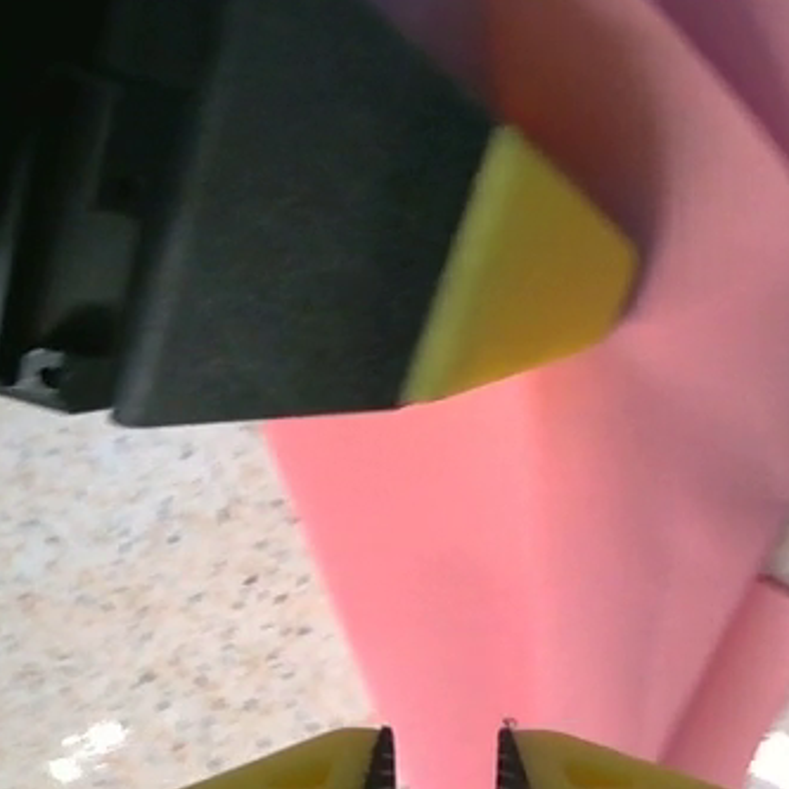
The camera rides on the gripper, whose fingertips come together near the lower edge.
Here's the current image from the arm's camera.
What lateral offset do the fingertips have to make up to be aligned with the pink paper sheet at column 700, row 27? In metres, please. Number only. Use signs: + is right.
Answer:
0.04
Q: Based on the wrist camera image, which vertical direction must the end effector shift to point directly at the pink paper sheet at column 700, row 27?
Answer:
up
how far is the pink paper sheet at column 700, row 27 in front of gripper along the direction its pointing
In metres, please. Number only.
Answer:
0.07
